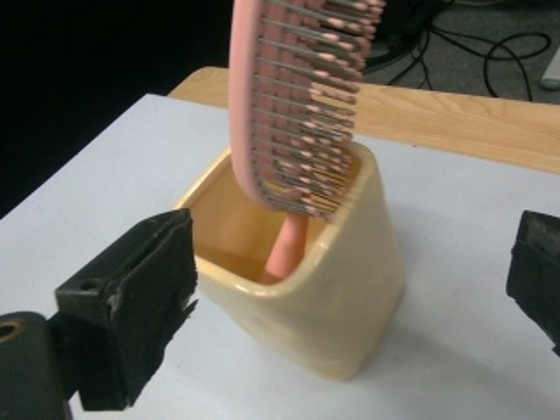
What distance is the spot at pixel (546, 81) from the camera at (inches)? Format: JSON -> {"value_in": 42.0}
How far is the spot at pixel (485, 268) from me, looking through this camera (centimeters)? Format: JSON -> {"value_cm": 22.0}
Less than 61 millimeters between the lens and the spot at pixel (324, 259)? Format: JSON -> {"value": false}
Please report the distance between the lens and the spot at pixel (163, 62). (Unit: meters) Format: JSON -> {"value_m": 1.093}
